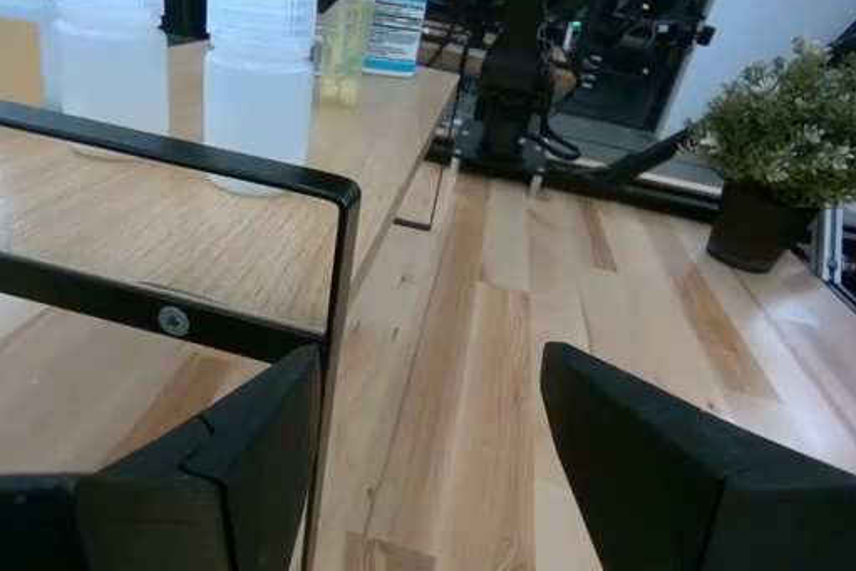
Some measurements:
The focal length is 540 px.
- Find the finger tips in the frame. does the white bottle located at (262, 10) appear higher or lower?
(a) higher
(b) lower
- (a) higher
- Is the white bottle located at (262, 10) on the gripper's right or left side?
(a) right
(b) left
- (b) left
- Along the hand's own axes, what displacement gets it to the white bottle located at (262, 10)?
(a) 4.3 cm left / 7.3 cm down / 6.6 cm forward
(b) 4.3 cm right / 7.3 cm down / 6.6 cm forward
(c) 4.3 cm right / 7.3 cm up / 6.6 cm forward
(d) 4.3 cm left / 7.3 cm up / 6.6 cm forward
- (d) 4.3 cm left / 7.3 cm up / 6.6 cm forward
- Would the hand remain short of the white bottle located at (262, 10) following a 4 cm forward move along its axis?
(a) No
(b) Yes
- (b) Yes
